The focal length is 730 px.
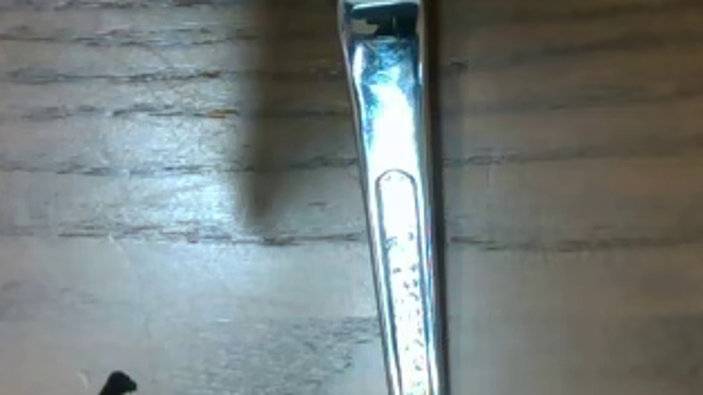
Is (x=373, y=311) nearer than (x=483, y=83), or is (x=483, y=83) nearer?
(x=483, y=83)

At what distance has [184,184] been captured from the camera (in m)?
0.122

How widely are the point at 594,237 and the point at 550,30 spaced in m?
0.037

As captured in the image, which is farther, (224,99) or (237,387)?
(237,387)

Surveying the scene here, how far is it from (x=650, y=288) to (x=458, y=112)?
49mm

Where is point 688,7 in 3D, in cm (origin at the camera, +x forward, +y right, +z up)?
(9.8, 4.8, 2.7)

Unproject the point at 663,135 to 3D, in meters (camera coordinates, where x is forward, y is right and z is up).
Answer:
(0.108, 0.049, 0.010)

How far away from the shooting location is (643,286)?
12.2 cm

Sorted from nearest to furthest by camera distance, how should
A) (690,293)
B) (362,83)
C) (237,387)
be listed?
(362,83) → (690,293) → (237,387)

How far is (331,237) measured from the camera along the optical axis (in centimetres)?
12.4

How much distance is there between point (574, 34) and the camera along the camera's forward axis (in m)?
0.102

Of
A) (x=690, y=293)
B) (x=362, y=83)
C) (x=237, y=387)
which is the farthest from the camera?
(x=237, y=387)

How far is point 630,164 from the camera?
111 millimetres

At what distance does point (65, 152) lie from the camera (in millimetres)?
122

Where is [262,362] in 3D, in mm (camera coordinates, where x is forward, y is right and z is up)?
(140, -16, -31)

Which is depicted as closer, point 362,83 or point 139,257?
point 362,83

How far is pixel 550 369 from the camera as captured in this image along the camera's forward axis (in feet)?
0.440

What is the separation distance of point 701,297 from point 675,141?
0.108 ft

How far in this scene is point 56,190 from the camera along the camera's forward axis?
12.6cm

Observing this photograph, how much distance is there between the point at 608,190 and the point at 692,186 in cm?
1.4

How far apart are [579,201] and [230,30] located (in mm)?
60

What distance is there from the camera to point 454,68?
0.351ft
